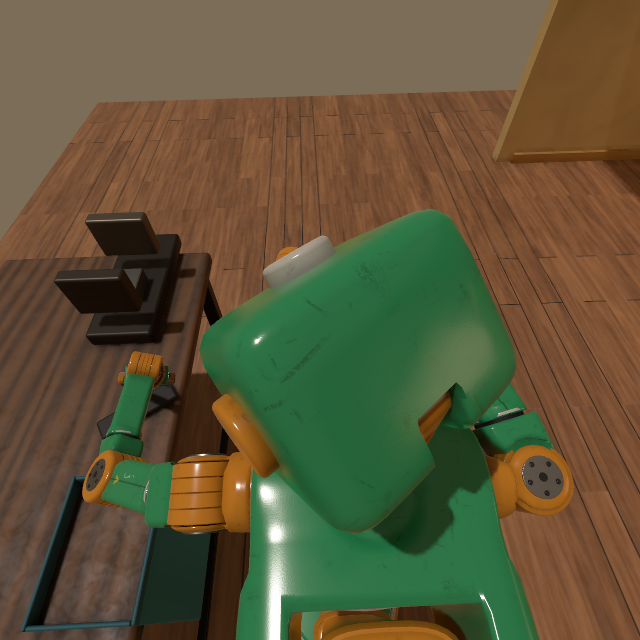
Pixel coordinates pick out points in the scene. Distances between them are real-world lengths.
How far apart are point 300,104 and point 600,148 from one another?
2.779 meters

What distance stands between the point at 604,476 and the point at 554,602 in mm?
590

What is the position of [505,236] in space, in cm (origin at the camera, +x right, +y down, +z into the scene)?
(129.8, -58.4, 262.1)

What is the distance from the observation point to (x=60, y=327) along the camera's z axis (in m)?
1.095

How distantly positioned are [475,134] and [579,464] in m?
2.987

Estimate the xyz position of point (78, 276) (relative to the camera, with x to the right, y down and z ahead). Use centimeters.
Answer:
(-57.6, -10.4, 89.2)

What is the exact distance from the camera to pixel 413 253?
182 millimetres

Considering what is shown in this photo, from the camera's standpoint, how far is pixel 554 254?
2506 mm

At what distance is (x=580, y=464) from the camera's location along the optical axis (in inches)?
66.48

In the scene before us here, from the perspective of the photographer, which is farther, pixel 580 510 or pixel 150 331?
pixel 580 510

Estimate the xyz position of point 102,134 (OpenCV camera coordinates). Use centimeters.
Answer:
(-206.6, -176.2, 355.8)

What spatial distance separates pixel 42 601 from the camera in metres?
0.700

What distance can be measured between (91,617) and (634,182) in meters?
4.077

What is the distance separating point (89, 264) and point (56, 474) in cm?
69.4

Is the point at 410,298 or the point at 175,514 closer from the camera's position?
the point at 410,298

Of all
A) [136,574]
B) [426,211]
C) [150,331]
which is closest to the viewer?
[426,211]

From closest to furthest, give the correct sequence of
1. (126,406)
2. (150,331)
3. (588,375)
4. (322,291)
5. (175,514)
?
(322,291)
(175,514)
(126,406)
(150,331)
(588,375)

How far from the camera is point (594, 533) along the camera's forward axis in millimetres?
1525

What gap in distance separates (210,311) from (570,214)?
2728 millimetres

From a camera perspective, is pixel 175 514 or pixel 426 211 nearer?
pixel 426 211

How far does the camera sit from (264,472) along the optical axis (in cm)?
18.1

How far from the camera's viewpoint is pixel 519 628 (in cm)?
30.8

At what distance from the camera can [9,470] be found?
852 mm
